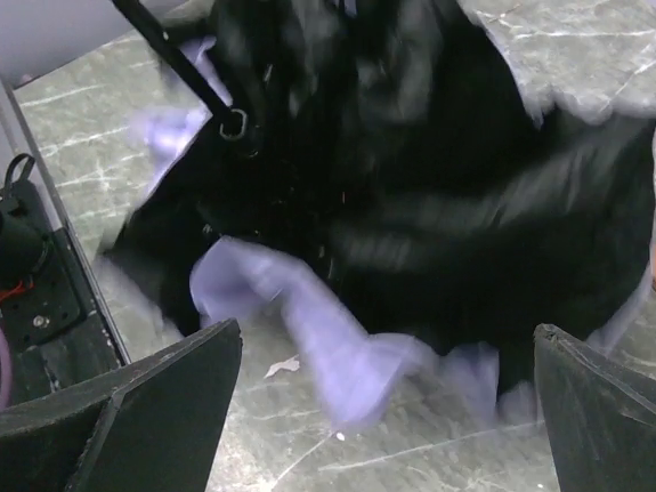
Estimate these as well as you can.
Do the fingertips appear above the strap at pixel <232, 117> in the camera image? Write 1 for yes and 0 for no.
0

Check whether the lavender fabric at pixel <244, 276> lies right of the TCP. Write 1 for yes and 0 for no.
0

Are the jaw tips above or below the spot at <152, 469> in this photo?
above

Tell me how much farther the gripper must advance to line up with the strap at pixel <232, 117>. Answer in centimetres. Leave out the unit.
17.6

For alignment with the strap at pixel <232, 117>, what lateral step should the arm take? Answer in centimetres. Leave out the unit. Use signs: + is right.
-9.7

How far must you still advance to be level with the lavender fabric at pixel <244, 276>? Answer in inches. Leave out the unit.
4.3

